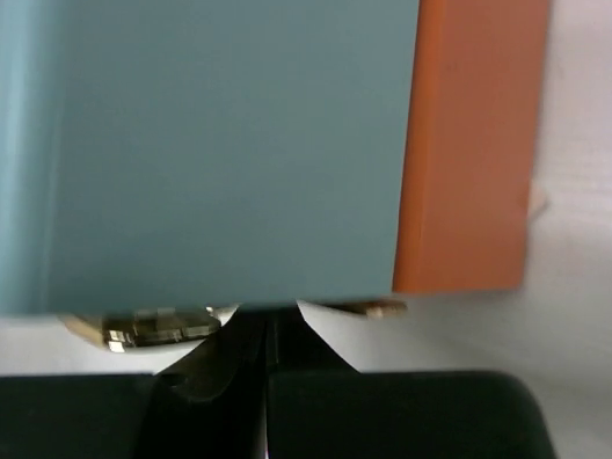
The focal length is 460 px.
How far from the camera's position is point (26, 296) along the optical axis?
4.4 cm

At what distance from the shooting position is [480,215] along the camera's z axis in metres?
0.12

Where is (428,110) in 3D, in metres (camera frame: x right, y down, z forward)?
(0.025, -0.024, 0.095)

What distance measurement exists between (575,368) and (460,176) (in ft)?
0.25

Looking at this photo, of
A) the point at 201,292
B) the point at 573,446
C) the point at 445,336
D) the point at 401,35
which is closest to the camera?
the point at 201,292

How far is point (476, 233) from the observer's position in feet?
0.39

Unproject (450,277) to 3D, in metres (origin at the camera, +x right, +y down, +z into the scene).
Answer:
(0.034, 0.011, 0.108)

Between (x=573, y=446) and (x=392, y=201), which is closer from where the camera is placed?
(x=392, y=201)

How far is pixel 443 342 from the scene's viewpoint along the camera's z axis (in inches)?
6.61

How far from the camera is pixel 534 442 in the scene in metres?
0.03

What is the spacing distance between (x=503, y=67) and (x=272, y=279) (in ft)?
0.30

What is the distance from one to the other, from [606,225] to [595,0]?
0.07m

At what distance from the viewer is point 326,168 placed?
0.08 meters

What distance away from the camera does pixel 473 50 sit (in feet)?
0.35

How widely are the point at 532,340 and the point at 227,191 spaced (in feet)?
0.41

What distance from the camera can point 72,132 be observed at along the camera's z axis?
0.05 metres

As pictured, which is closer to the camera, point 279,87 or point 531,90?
point 279,87

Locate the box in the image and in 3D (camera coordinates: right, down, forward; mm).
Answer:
(208, 124), at (-13, -14, 59)
